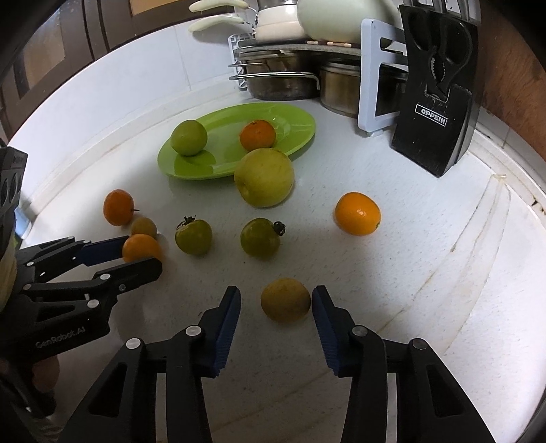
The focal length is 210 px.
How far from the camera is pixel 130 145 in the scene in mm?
362

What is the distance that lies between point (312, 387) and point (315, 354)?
0.073 feet

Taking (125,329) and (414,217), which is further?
(414,217)

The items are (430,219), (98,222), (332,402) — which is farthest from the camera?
(98,222)

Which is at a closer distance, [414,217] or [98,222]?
[414,217]

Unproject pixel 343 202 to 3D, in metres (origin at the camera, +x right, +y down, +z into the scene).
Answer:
(0.051, -0.024, 0.152)

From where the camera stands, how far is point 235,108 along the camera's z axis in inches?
12.77

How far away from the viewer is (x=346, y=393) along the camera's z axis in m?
0.093

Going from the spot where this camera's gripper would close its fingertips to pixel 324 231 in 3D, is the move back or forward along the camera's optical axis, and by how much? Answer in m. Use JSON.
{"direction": "forward", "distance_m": 0.037}

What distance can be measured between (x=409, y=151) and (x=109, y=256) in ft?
1.133

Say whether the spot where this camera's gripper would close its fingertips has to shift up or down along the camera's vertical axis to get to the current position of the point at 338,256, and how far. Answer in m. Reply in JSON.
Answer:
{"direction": "up", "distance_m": 0.020}

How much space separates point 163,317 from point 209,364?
96mm

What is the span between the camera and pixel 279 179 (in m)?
0.160

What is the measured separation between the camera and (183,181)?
0.760ft

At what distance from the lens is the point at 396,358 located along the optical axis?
0.061 meters

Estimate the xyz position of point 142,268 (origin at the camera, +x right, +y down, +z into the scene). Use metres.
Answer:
(-0.095, 0.024, 0.126)

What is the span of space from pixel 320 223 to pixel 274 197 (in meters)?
0.043

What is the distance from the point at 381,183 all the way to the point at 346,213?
8.3 cm

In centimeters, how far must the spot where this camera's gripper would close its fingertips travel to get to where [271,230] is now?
4.2

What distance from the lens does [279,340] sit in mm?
119

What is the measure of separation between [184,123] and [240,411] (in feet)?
0.999

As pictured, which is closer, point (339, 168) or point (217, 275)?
point (217, 275)

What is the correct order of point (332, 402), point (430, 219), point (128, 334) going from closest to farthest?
1. point (332, 402)
2. point (128, 334)
3. point (430, 219)

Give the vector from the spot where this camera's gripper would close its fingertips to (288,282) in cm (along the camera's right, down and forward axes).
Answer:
(0.6, -0.9, -1.0)

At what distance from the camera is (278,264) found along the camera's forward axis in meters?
0.152

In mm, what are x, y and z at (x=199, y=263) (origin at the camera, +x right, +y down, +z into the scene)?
(-62, 23, 160)

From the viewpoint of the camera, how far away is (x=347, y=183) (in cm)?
19.9
